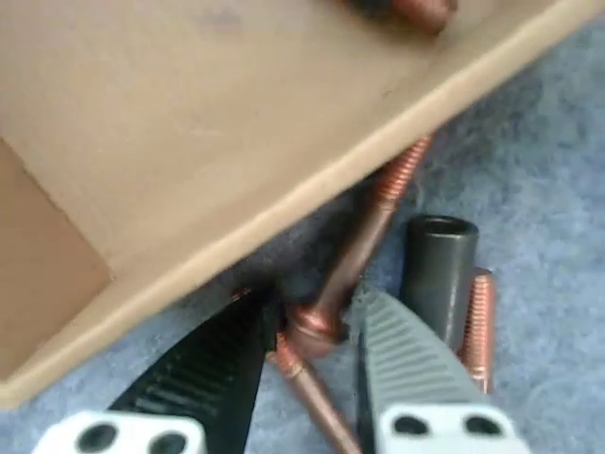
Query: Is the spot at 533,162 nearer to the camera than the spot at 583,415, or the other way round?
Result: The spot at 533,162.
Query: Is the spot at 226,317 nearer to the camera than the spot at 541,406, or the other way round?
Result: The spot at 226,317.
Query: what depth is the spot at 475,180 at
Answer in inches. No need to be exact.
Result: Around 4in.
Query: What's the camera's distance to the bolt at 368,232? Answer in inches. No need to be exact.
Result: Its depth is about 4in.
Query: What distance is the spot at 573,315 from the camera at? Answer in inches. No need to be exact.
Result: Estimated at 5in.
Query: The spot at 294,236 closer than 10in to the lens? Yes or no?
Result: Yes
